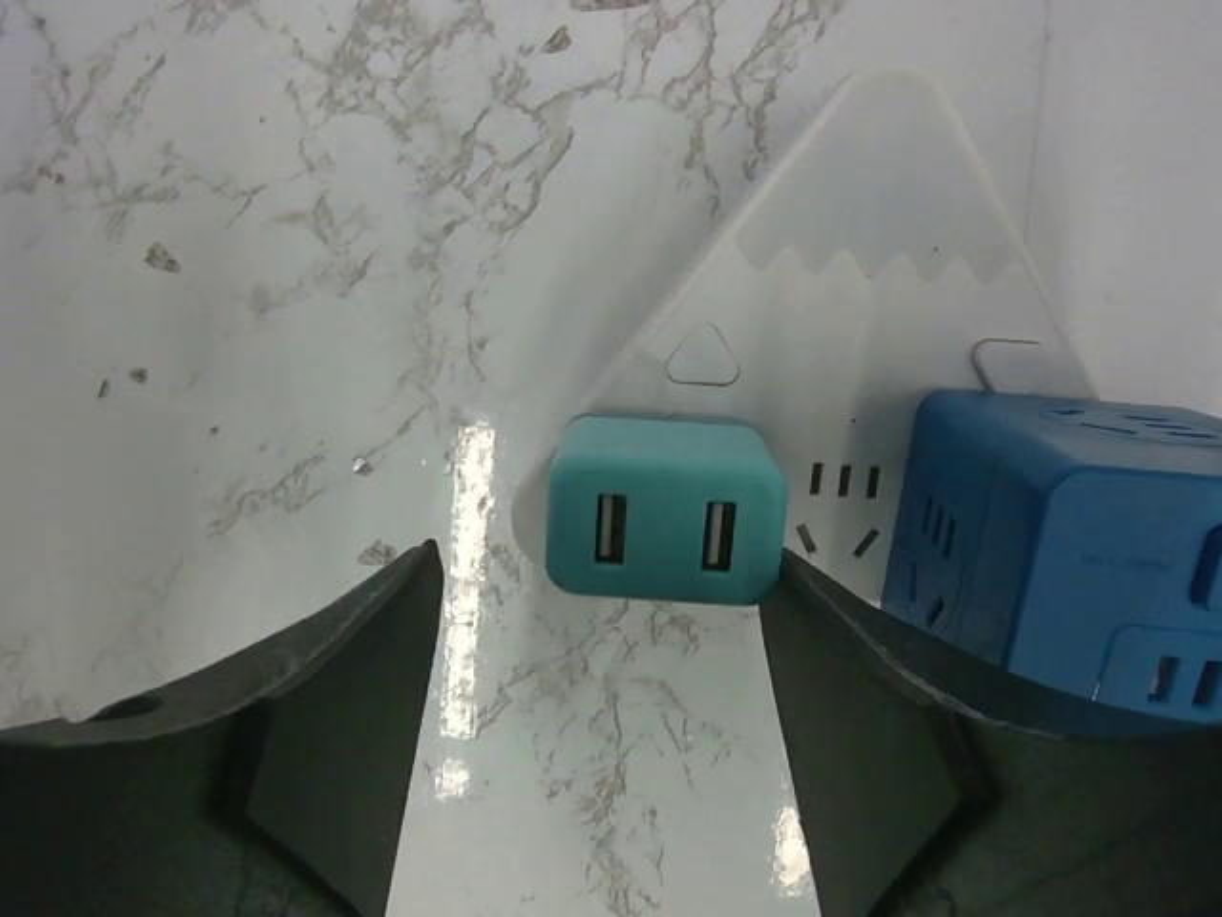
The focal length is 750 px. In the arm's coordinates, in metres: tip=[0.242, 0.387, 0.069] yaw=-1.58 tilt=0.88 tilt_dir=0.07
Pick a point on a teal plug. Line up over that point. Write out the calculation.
Teal plug: pixel (663, 507)
Spot straight below the gripper: (598, 564)
Offset right in the picture ≈ 0.014 m
Offset up in the picture ≈ 0.012 m
Picture right, in the arm's axes = (cos(yaw), sin(yaw)) = (cos(-1.58), sin(-1.58)) = (-0.009, -1.000)
Picture up, in the arm's axes = (-sin(yaw), cos(yaw)) = (1.000, -0.009)
Move = offset right × picture right + offset up × picture up = 0.014 × (-0.009, -1.000) + 0.012 × (1.000, -0.009) = (0.012, -0.014) m
Target = tip + move = (0.242, 0.387) + (0.012, -0.014) = (0.254, 0.373) m
Length of the move = √(0.012² + (-0.014)²) = 0.018 m
Already lined up (within 0.02 m)? 0.018 < 0.02, so yes
